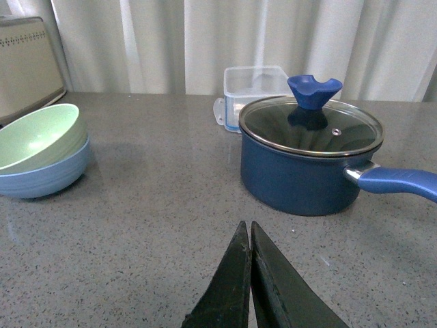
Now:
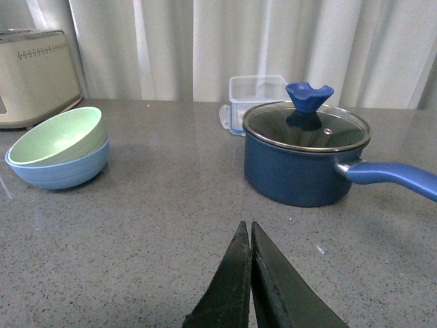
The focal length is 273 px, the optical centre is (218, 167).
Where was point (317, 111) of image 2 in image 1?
[323, 107]
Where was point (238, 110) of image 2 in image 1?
[234, 104]
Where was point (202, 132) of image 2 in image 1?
[195, 128]
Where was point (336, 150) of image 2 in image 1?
[346, 154]
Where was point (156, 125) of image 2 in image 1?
[145, 121]
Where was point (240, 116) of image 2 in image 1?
[236, 111]
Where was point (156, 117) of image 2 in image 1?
[145, 112]
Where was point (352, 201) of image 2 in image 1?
[361, 208]
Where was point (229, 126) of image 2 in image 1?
[224, 122]
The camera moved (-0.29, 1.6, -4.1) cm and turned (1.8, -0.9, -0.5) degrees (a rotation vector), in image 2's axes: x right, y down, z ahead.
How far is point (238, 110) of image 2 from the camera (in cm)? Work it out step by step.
Same point in image 1: (234, 104)
Lens distortion: small
Corrected for the turn = (234, 104) rotated by (-1.8, 0.9, 0.5) degrees = (239, 113)
Parallax in y = 113 - 110 = 3 px, too small to triangulate
Depth ≈ 52.8 cm
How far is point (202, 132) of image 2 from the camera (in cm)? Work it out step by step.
Same point in image 1: (195, 128)
Lens distortion: small
Corrected for the turn = (195, 128) rotated by (-1.8, 0.9, 0.5) degrees = (200, 137)
Parallax in y = 137 - 132 = 5 px, too small to triangulate
Depth ≈ 57.0 cm
